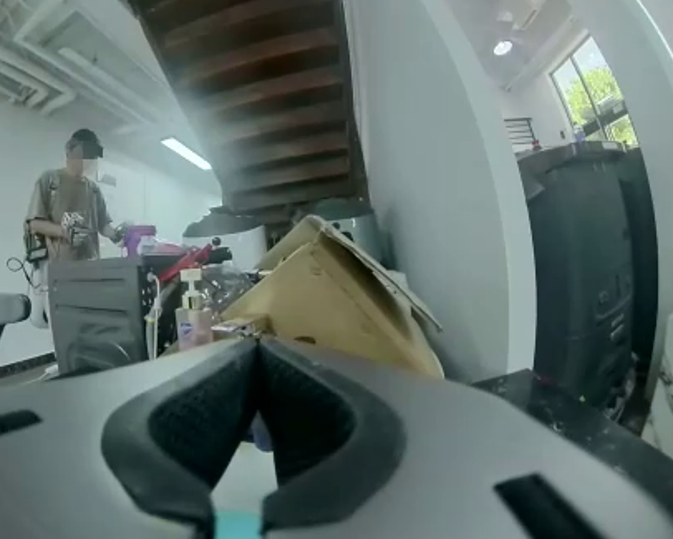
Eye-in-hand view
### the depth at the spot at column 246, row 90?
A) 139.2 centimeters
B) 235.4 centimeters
A

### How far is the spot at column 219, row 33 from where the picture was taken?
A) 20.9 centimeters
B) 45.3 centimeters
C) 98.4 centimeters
C

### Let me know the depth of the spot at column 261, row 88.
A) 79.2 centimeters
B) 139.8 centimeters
B

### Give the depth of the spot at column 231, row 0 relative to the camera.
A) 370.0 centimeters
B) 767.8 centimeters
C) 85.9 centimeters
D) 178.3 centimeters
C

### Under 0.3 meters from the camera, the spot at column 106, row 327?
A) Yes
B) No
B

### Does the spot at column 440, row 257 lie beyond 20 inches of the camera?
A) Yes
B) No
A

